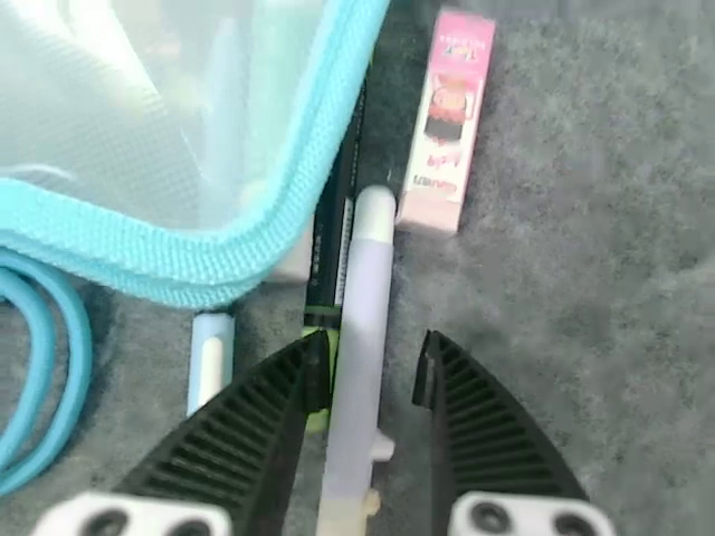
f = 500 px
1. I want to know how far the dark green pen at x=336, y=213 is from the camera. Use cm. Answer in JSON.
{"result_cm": 13.2}
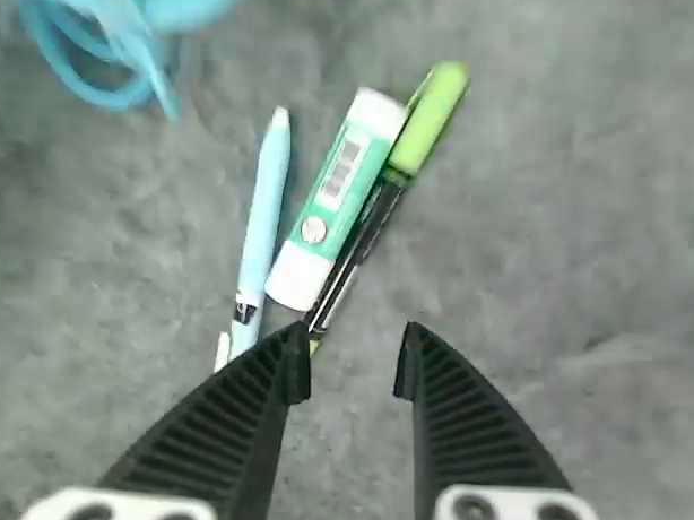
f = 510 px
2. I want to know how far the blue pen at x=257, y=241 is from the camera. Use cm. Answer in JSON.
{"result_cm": 18.9}
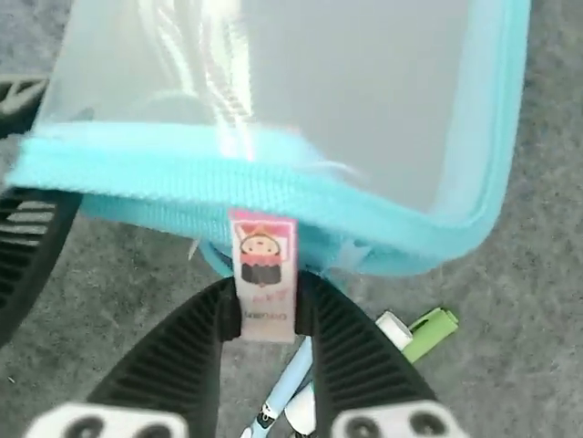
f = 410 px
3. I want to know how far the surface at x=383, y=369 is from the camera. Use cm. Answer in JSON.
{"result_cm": 9.1}
